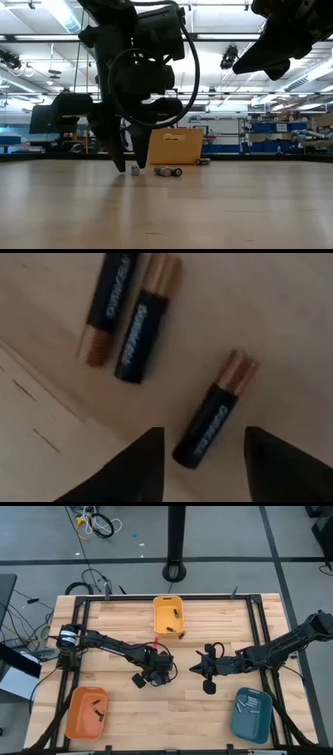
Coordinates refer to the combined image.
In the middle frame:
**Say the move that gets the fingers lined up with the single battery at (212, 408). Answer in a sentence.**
Jog 0.2 cm right and 1.5 cm up.

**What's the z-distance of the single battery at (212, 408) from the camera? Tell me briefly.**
Close to 10.1 cm.

